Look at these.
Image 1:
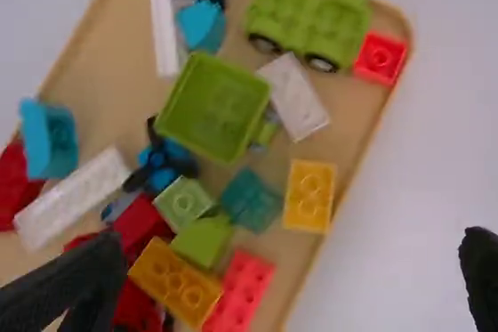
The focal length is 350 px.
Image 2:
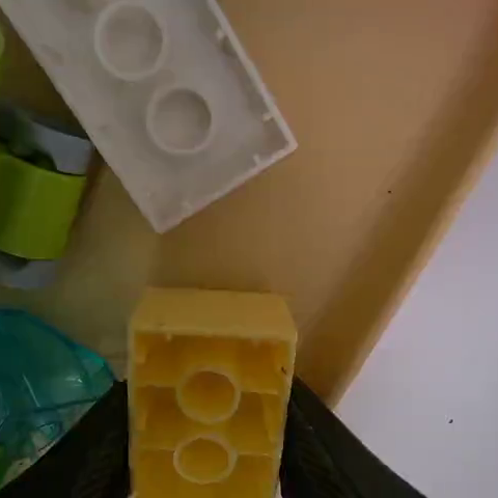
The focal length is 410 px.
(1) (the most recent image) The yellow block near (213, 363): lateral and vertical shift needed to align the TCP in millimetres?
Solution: Translate 1 mm to the right and 21 mm up.
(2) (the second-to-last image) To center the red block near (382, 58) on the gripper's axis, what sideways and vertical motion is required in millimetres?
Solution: Just 67 mm to the right and 0 mm up.
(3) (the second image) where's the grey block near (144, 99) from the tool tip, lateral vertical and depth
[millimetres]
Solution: 12 mm to the left, 65 mm up and 10 mm forward in the gripper frame.
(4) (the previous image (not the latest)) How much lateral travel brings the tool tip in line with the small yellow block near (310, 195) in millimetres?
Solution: Should be 13 mm to the right.
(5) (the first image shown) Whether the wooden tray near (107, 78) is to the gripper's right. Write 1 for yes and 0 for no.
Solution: 0
